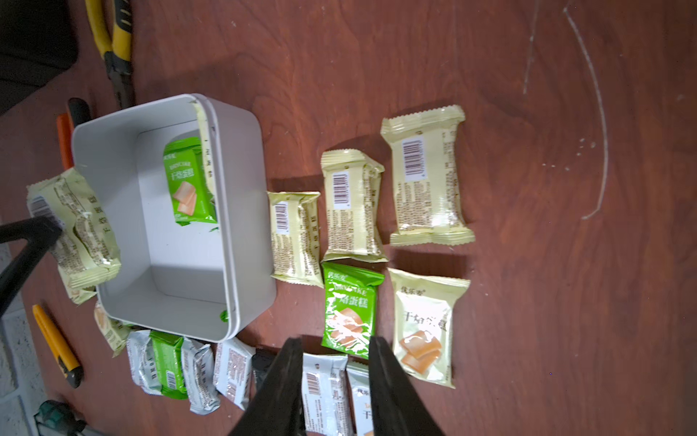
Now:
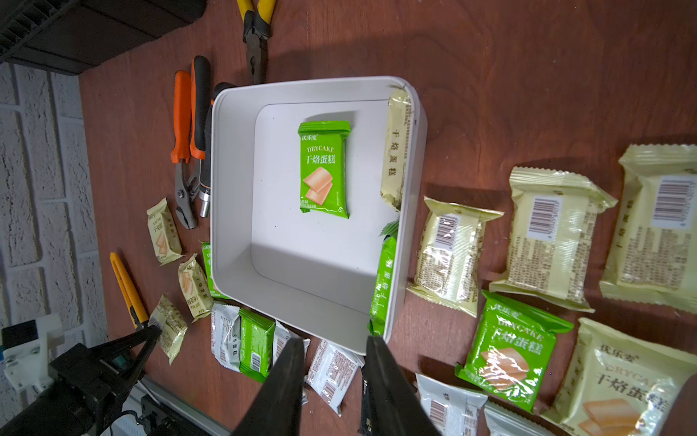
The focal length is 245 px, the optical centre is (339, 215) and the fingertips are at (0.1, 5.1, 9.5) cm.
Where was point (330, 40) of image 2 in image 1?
[178, 68]
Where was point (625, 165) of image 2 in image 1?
[384, 135]
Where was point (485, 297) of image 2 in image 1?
[323, 268]
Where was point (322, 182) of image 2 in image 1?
[188, 194]
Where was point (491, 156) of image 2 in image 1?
[309, 146]
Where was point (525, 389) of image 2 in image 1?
[364, 341]
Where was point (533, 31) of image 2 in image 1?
[313, 39]
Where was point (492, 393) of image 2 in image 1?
[345, 352]
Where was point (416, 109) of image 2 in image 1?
[211, 118]
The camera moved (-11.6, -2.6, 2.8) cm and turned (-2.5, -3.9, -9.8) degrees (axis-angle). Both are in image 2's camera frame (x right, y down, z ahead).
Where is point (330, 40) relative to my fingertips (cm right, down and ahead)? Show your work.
In image 1: (178, 68)
Lens distortion: small
With the camera's turn undone = (178, 68) rotated by (2.5, 3.9, 9.8) degrees = (224, 35)
Parallax in x = 224 - 330 = -106 px
Pixels from centre = 224 - 339 = -115 px
Depth = (focal length * move right - pixels from centre * move ahead) / parallax = (245 * (-11.6) - (-115) * 2.8) / (-106) = (-2842 - (-322)) / (-106) = -2520 / (-106) = 23.8 cm
Right of the camera: about -0.9 cm
Down from the camera: about -15.9 cm
Offset = (right, down, depth) - fingertips = (-0.9, -15.9, 23.8) - (0.1, 5.1, 9.5) = (-1.0, -21.0, 14.3) cm
Between the fingers? no
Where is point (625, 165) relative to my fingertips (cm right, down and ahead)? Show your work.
In image 1: (384, 135)
Lens distortion: small
With the camera's turn undone = (384, 135) rotated by (2.5, 3.9, 9.8) degrees = (417, 132)
Parallax in x = 417 - 625 = -208 px
Pixels from centre = 417 - 339 = 78 px
Depth = (focal length * move right - pixels from centre * move ahead) / parallax = (245 * (-11.6) - 78 * 2.8) / (-208) = (-2842 - 218.4) / (-208) = -3060.4 / (-208) = 14.7 cm
Right of the camera: about 17.3 cm
Down from the camera: about -2.8 cm
Offset = (right, down, depth) - fingertips = (17.3, -2.8, 14.7) - (0.1, 5.1, 9.5) = (17.2, -7.9, 5.2) cm
Between the fingers? no
